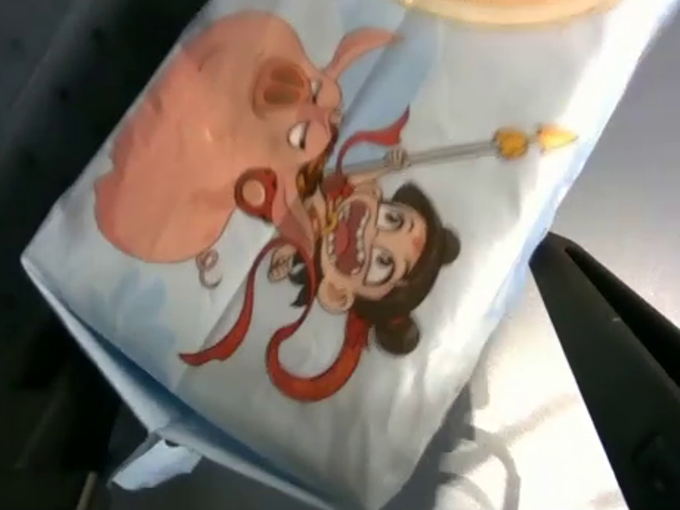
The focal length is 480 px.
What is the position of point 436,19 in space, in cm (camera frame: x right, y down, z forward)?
(1.8, -4.4, 9.3)

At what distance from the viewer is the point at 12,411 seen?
7.1cm

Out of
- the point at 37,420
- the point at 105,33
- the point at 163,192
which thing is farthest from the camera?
the point at 105,33

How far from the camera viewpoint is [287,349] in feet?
0.263

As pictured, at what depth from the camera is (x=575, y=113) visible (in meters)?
0.086

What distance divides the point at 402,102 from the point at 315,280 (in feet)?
0.119

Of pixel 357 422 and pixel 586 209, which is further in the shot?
pixel 586 209

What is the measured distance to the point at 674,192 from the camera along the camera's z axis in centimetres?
18.4

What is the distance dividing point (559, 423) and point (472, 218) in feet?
0.395

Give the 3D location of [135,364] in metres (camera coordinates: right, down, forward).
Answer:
(-0.037, 0.020, 0.084)

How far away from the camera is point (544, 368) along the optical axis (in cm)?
17.5

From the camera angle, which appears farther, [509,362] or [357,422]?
[509,362]

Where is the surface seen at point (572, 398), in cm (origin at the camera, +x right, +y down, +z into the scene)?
(8.0, 5.0, 17.1)

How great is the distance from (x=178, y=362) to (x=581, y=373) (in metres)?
0.082

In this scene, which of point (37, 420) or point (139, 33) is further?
point (139, 33)

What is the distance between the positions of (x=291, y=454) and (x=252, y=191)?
4.6 centimetres

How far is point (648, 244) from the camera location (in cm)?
18.1

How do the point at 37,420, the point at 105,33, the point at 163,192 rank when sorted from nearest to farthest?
the point at 37,420, the point at 163,192, the point at 105,33

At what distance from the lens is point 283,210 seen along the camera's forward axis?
0.087m

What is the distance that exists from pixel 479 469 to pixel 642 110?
5.86 inches

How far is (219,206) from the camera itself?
8.9 centimetres

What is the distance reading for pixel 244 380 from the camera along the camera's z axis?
80 millimetres

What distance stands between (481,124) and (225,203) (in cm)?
4.8
